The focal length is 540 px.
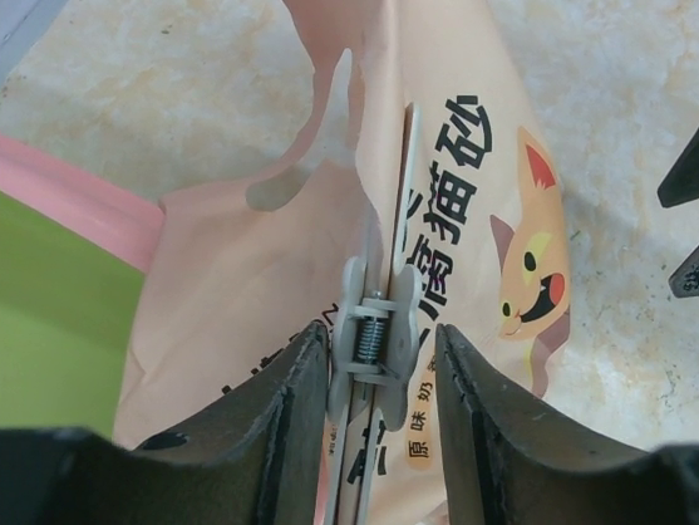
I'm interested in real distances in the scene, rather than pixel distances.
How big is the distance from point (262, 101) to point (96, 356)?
0.209 meters

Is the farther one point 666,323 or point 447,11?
point 666,323

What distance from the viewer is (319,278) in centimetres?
19.4

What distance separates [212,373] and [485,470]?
0.140 metres

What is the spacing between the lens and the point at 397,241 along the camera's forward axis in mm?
155

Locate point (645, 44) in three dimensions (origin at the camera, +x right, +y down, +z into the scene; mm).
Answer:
(249, -183, 440)

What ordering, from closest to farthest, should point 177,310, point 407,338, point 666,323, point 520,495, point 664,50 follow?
point 520,495 < point 407,338 < point 177,310 < point 666,323 < point 664,50

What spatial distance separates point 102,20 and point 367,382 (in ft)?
1.296

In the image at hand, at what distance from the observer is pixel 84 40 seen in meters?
0.412

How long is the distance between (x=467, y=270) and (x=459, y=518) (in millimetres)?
131

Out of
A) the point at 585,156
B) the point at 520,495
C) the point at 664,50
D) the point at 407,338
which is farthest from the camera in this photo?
the point at 664,50

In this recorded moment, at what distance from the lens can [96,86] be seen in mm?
402

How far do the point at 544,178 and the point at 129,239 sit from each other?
18.7 cm

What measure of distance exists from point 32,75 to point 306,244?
32.2 centimetres

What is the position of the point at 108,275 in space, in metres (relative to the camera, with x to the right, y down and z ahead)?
(-0.156, 0.009, 0.361)

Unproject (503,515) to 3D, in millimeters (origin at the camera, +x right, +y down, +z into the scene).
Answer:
(19, 32, 66)

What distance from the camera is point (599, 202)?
15.62 inches

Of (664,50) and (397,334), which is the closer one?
(397,334)

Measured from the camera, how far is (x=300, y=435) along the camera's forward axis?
0.325 ft

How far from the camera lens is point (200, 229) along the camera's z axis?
0.206 m

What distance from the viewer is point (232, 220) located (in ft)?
0.671

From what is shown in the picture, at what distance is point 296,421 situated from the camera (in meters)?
0.095

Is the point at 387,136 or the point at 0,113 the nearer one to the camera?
the point at 387,136
